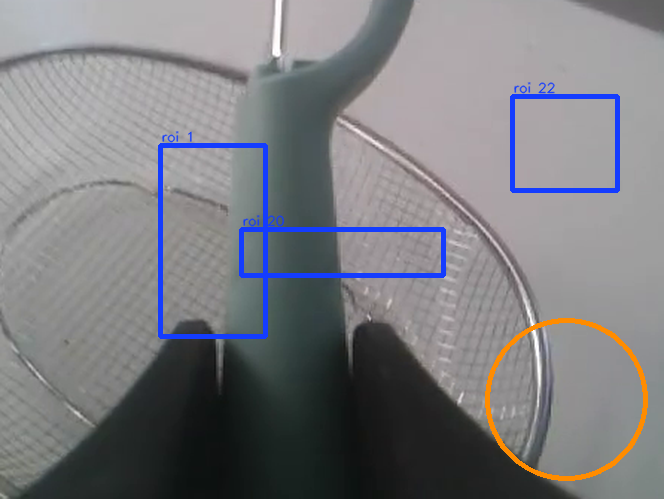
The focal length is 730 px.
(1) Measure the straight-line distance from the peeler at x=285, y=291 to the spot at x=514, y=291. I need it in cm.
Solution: about 21.9cm
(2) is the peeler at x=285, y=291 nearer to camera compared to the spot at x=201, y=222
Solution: yes
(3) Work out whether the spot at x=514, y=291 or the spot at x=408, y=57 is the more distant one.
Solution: the spot at x=408, y=57
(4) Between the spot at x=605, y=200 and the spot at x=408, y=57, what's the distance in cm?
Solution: about 14.6cm
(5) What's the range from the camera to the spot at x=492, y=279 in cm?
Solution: about 32.3cm
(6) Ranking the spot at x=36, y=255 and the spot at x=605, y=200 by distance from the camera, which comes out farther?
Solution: the spot at x=605, y=200
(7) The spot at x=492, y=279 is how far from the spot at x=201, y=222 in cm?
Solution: about 14.9cm
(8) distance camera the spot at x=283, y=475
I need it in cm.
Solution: about 9.8cm
